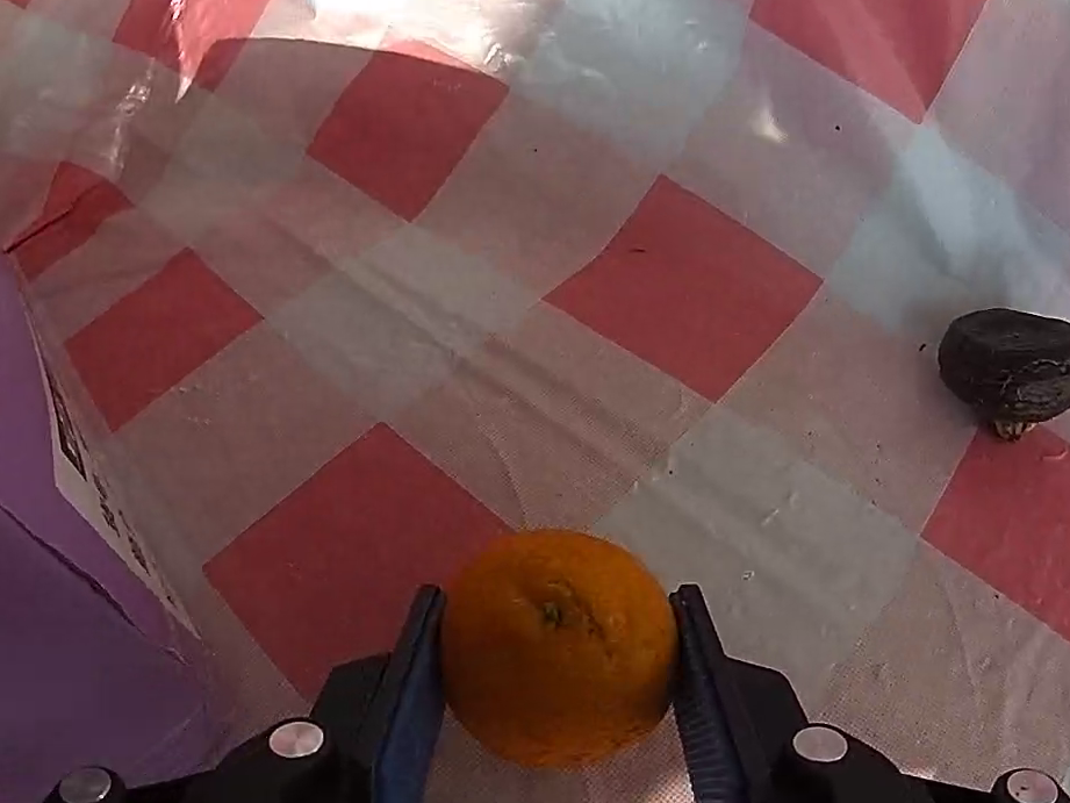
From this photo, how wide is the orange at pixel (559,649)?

about 3.5 centimeters

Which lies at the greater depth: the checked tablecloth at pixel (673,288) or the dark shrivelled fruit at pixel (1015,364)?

the checked tablecloth

